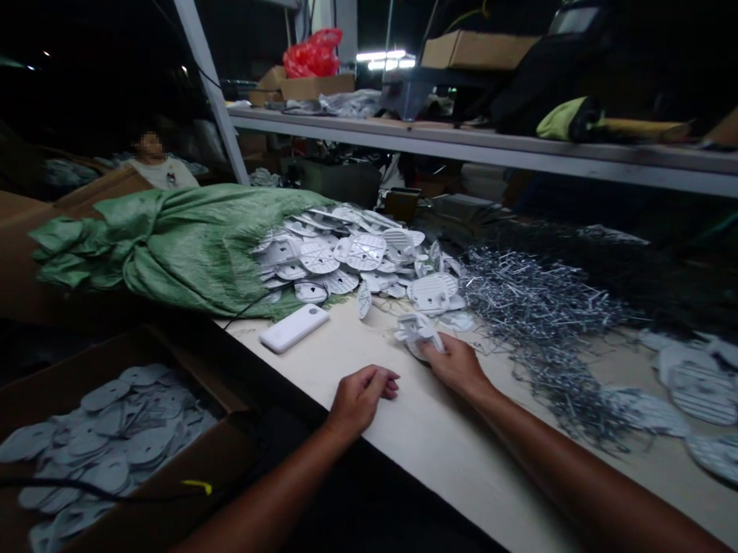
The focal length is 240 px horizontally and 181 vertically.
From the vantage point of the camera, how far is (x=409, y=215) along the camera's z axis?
1032mm

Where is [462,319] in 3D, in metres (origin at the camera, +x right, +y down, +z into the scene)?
(0.219, 0.136, 0.588)

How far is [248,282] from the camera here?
1.773 ft

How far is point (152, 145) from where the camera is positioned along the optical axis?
135.7 cm

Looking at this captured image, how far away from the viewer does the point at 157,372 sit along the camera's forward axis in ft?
2.990

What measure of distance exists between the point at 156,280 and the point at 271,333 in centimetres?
28.7

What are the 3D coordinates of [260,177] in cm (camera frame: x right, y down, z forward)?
(-109.5, -132.7, 239.1)

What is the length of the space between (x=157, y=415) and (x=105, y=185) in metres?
0.965

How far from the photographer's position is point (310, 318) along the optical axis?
0.528m

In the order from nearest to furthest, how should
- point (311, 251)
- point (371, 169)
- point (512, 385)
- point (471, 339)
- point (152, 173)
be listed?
point (512, 385), point (471, 339), point (311, 251), point (371, 169), point (152, 173)

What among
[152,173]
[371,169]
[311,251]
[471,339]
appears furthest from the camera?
[152,173]

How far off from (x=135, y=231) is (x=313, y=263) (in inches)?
16.36

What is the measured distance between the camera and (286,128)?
1.927ft

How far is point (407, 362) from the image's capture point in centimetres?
48.2

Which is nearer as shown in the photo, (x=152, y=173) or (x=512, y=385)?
(x=512, y=385)

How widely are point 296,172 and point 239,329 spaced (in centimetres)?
67.9

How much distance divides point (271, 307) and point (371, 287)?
23.8cm

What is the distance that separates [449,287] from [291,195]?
19.73 inches

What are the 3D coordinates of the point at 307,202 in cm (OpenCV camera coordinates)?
(-16.3, -25.6, 63.0)

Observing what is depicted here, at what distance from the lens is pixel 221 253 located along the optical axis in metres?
0.525

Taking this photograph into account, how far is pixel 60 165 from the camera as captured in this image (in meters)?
1.850

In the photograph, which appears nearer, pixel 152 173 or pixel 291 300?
pixel 291 300
